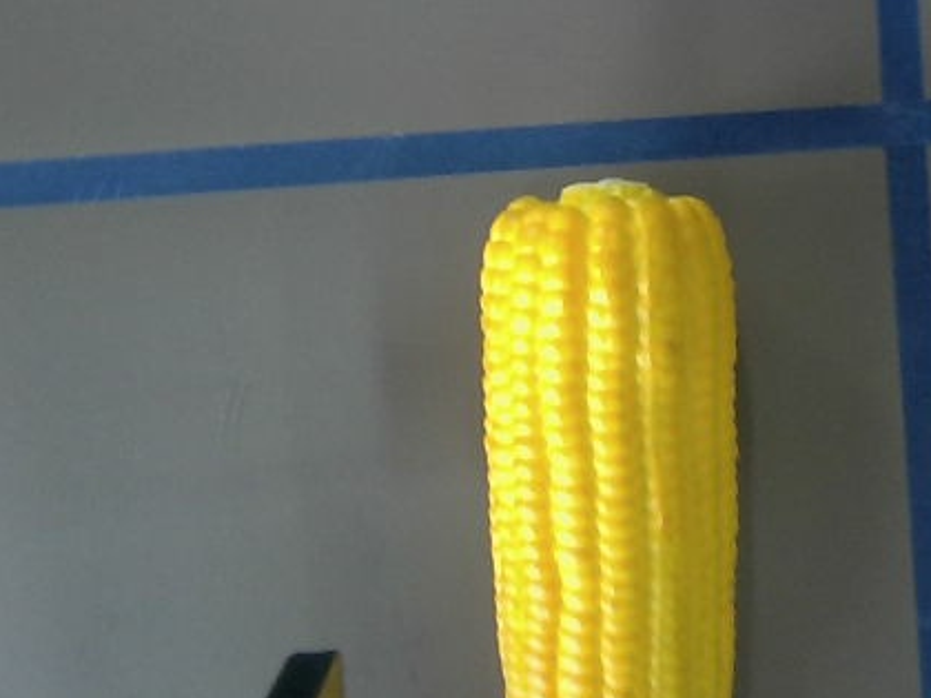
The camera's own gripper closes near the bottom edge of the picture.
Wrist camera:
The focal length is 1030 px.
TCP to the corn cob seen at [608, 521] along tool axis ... 36 millimetres
